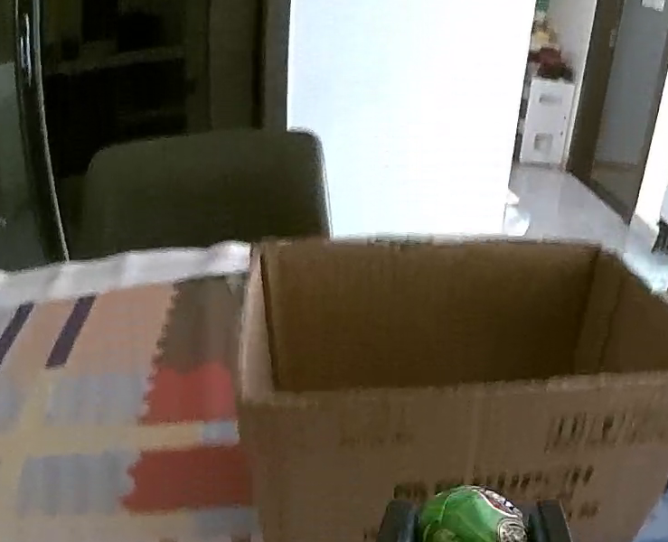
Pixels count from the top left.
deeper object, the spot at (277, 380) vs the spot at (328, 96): the spot at (328, 96)
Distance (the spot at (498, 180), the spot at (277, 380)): 1.26 m
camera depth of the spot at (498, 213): 1.55 m
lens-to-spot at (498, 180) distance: 1.50 m
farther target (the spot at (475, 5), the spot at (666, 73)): the spot at (666, 73)
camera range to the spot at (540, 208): 2.88 m
